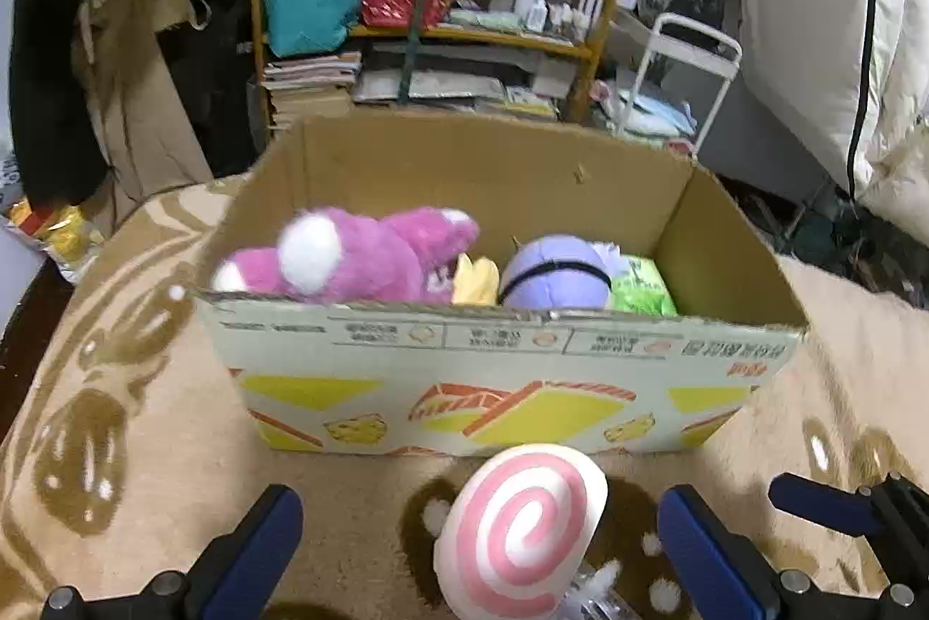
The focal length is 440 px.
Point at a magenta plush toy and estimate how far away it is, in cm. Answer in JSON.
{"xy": [352, 255], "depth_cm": 11.5}
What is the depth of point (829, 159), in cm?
55.9
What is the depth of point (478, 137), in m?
0.216
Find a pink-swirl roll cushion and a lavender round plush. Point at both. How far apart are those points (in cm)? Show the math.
Pink-swirl roll cushion: pixel (523, 548), depth ≈ 14.6 cm
Lavender round plush: pixel (555, 280), depth ≈ 23.0 cm
Offset across the image ≈ 11.2 cm
Depth offset = 23.0 − 14.6 = 8.4 cm
Straight-line distance = √(offset across the image² + depth offset²) = √(11.2² + 8.4²) = 14.0 cm
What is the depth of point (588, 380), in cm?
16.2
